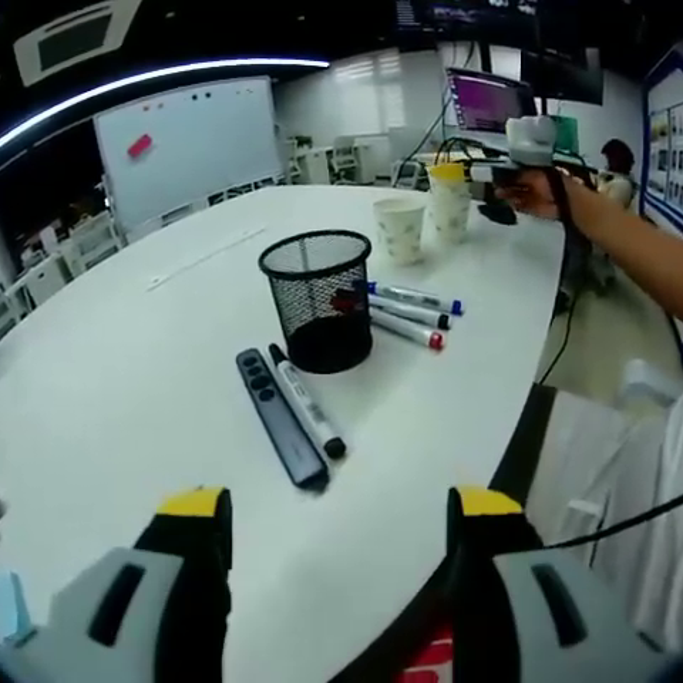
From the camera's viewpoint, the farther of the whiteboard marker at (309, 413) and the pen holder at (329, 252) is the pen holder.
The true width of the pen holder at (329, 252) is 7.2 cm.
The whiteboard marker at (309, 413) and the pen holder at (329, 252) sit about 14.4 cm from each other.
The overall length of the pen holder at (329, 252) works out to 12.6 cm.
